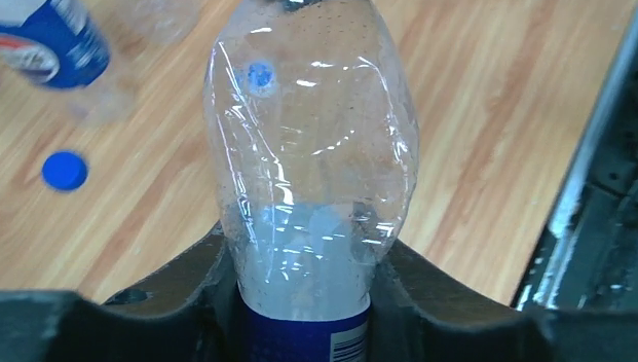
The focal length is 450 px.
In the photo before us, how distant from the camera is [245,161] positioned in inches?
3.95

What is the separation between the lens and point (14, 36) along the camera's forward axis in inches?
8.94

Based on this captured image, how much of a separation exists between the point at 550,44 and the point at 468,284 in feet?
0.733

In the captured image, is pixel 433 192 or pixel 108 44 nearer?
pixel 108 44

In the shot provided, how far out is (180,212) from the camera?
1.092ft

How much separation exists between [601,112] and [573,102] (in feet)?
0.078

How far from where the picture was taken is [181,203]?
33.5cm

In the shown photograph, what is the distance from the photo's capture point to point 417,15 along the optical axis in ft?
1.274

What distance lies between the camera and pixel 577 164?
1.174 feet

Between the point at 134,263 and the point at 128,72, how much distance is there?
14.7cm

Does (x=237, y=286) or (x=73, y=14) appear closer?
(x=237, y=286)

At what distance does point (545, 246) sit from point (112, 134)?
34.5cm

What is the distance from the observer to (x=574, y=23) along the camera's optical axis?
393 mm

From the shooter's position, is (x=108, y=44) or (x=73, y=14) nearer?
(x=73, y=14)

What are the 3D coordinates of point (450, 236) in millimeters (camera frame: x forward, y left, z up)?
(337, -98, -41)

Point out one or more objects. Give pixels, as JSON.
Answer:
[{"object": "clear bottle", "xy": [307, 166]}]

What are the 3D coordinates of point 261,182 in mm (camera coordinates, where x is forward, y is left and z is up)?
(100, 13, 0)

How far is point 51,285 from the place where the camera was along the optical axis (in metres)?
0.315
